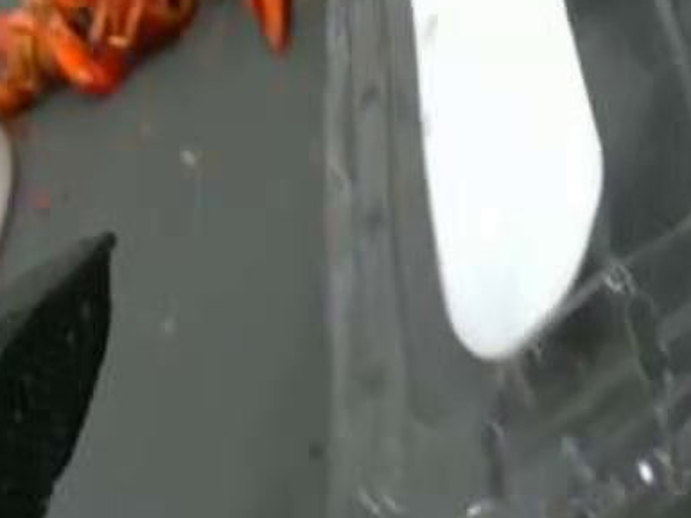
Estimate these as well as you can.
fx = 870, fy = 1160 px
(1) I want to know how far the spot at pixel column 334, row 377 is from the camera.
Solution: Estimated at 198 mm.
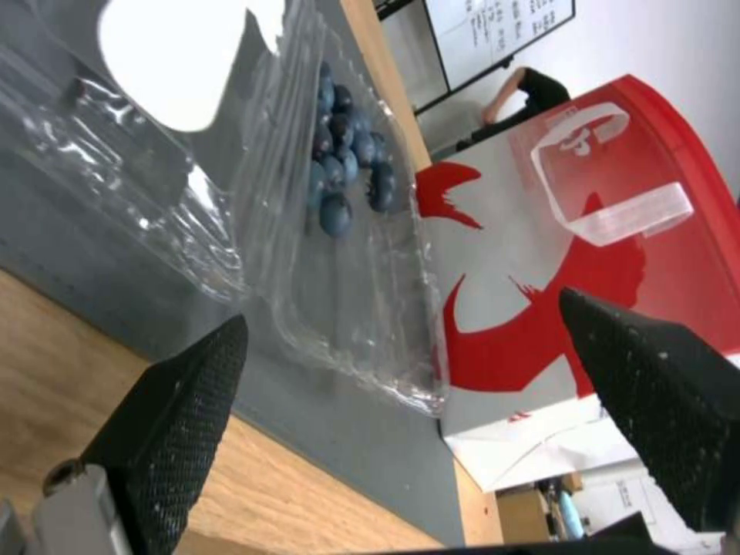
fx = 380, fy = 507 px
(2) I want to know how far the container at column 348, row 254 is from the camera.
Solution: Estimated at 253 mm.
